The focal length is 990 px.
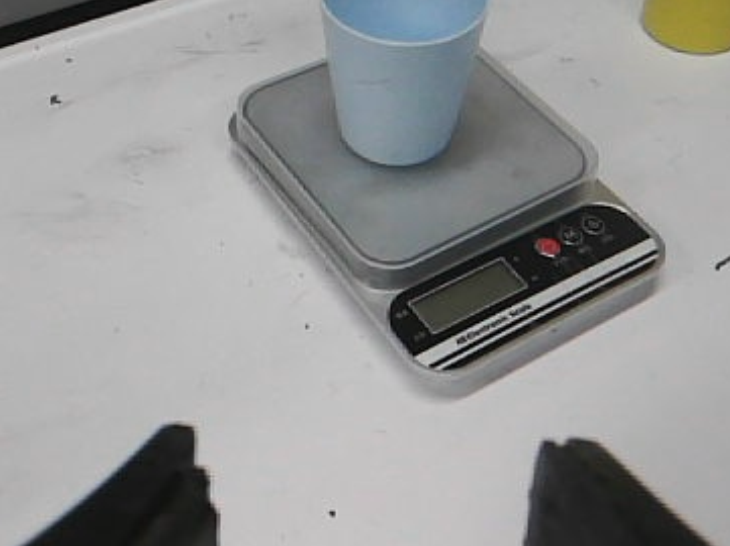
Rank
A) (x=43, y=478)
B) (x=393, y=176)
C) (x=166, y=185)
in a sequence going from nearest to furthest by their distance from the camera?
(x=43, y=478) → (x=393, y=176) → (x=166, y=185)

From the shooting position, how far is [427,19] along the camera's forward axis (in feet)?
1.53

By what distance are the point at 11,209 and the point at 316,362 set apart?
18.3 cm

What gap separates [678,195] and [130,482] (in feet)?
1.54

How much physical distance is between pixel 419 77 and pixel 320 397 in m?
0.14

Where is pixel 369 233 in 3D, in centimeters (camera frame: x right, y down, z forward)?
(0.2, -1.8, 45.0)

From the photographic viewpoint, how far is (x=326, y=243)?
46.9cm

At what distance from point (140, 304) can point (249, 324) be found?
0.05 m

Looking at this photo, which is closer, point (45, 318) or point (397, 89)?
point (397, 89)

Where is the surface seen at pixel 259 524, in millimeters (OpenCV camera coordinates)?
(-42, 101, 398)

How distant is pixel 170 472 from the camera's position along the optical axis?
0.344 ft

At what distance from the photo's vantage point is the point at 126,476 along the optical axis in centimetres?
10.3

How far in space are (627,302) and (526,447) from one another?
9.8 cm

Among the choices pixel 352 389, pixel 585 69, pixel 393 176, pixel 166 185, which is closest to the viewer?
pixel 352 389

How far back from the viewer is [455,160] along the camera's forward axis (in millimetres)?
483

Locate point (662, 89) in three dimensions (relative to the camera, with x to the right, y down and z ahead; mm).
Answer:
(175, -108, 583)

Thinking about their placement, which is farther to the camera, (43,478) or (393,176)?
(393,176)

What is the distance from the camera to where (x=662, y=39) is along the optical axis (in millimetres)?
610

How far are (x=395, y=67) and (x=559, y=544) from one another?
32.7 centimetres

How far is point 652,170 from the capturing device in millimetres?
538

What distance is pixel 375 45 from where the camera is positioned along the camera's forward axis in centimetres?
41.0

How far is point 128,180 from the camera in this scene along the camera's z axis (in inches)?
20.59
